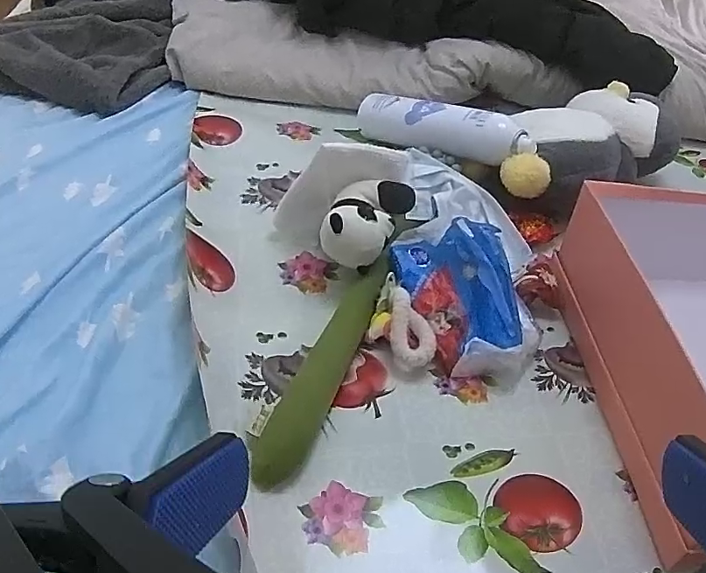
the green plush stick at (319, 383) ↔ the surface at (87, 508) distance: 439 millimeters
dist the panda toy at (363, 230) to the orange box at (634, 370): 266 millimeters
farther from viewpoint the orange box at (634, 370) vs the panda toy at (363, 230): the panda toy
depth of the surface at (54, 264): 606 millimeters
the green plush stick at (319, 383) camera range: 521 millimeters
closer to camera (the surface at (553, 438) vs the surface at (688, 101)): the surface at (553, 438)
